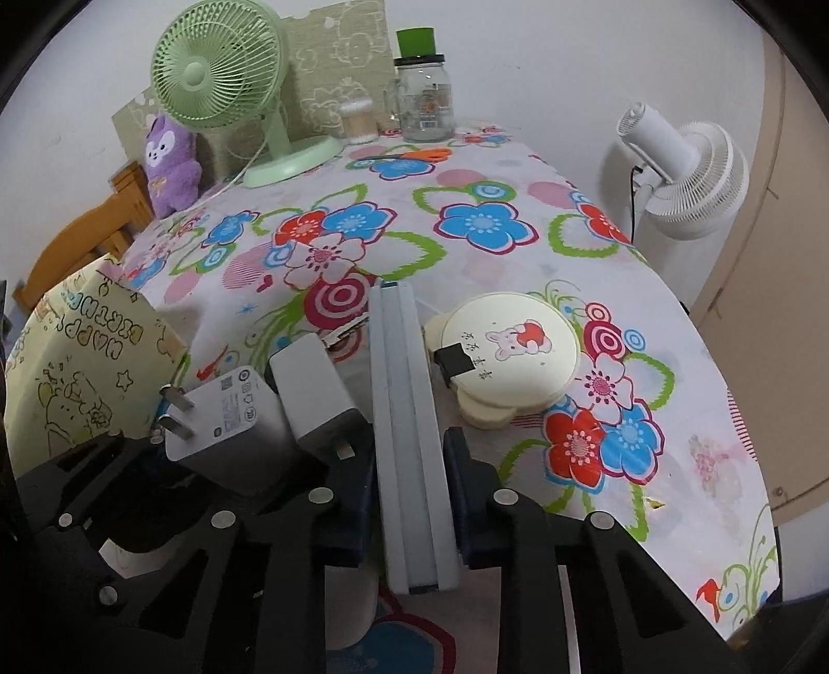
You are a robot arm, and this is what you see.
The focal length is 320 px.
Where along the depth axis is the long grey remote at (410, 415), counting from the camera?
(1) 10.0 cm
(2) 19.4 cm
1
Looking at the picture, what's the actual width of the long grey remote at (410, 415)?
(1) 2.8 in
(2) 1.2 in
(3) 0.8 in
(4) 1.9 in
3
